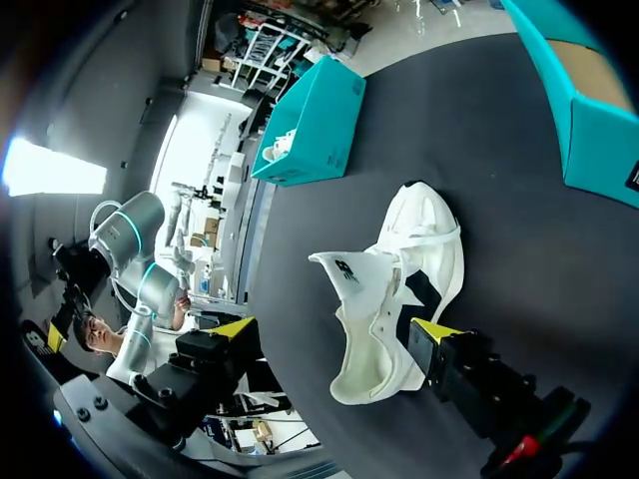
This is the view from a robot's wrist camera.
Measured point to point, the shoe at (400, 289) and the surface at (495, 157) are 21.1 cm apart.
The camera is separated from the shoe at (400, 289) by 19.5 cm.
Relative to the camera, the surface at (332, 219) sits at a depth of 46.1 cm.
